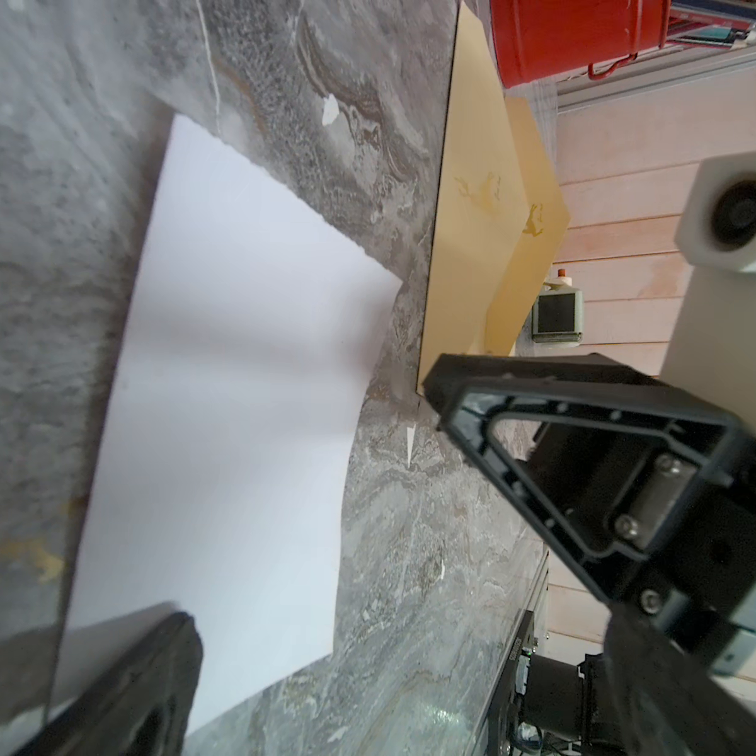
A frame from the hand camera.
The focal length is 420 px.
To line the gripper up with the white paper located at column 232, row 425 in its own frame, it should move 4 centimetres to the left and 3 centimetres up.
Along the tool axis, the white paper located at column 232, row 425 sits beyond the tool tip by 3 centimetres.
